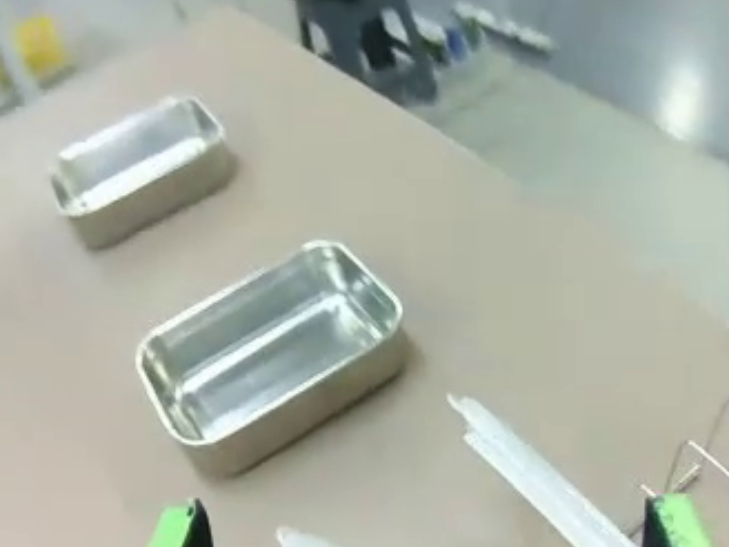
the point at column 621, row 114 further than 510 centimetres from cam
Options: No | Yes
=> No
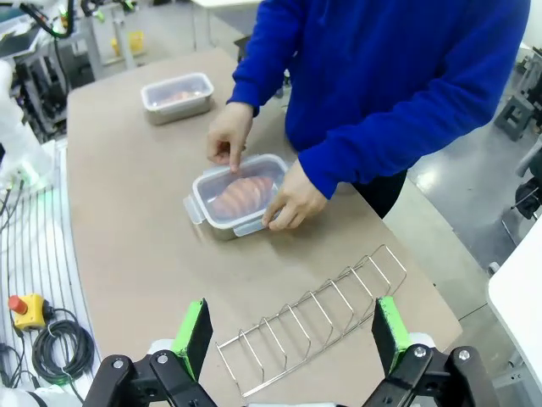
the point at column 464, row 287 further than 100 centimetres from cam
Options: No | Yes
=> Yes
